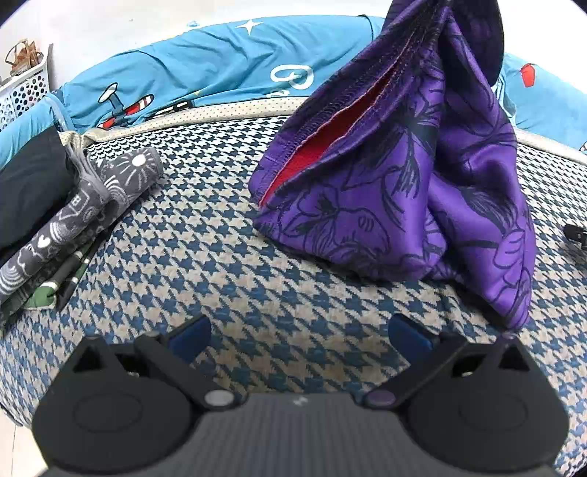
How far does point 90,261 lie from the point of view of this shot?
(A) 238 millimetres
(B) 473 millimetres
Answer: (A)
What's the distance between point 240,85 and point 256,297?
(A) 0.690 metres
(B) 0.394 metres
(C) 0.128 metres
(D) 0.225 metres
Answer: (B)
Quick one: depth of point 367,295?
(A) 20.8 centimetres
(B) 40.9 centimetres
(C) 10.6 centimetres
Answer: (A)
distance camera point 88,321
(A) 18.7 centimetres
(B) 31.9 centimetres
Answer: (A)
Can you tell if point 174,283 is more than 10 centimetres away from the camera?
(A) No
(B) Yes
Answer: (B)
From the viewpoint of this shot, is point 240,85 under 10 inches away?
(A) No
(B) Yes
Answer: (A)
